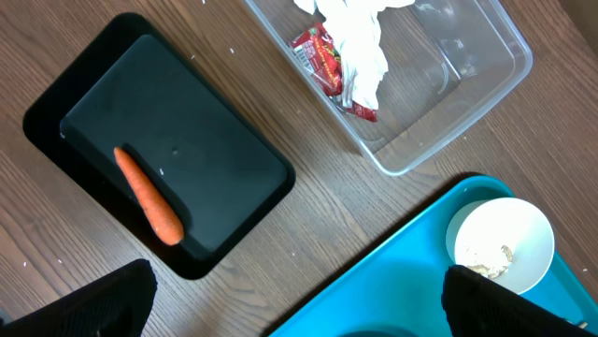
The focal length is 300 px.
Relative to the gripper's fingertips, which is farther away, the black tray near (x=129, y=99) or the carrot? The black tray
In this wrist-camera shot, is the carrot to the right or the left of the white napkin near (x=351, y=24)? Left
Relative position in the image: is the red wrapper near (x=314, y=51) right or left of the carrot? Right
